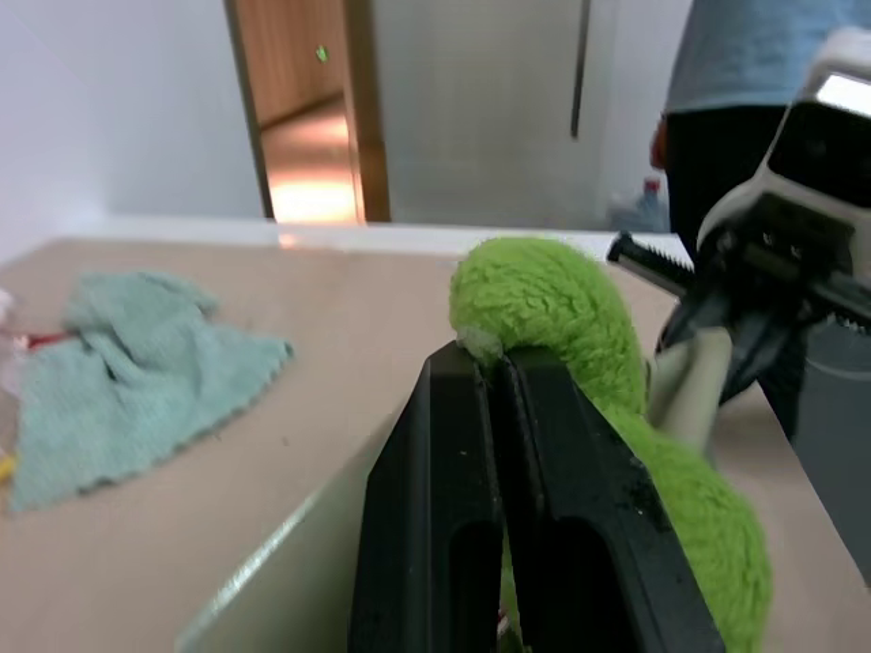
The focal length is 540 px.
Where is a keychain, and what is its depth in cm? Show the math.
Pixel: (545, 320)
Endpoints: (478, 245), (771, 581)
Size in pixels = √((771 − 478)² + (581 − 245)²) = 446 px
True size ≈ 7.2 cm
Depth = focal length × true size ÷ size in pixels = 540 × 7.2 ÷ 446 = 8.7 cm
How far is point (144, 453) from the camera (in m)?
0.334
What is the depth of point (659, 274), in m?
0.229
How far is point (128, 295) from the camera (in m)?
0.393
